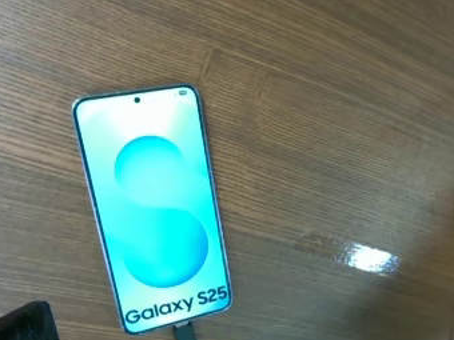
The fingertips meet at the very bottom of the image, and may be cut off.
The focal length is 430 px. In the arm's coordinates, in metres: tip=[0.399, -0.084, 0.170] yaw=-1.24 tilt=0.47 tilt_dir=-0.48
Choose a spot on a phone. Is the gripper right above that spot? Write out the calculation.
Phone: pixel (155, 206)
Where the gripper would land: (171, 190)
Error right in the picture ≈ -0.009 m
Error up in the picture ≈ -0.008 m
Picture right, in the arm's axes = (cos(yaw), sin(yaw)) = (cos(-1.24), sin(-1.24)) = (0.325, -0.946)
Picture up, in the arm's axes = (-sin(yaw), cos(yaw)) = (0.946, 0.325)
Move = error right * picture right + error up * picture up = -0.009 * (0.325, -0.946) + (-0.008) * (0.946, 0.325) = (-0.010, 0.006) m
Target = tip + move = (0.399, -0.084) + (-0.010, 0.006) = (0.389, -0.078) m
Length of the move = sqrt((-0.010)^2 + 0.006^2) = 0.012 m
Lined up (within 0.02 m)? 0.012 < 0.02, so yes
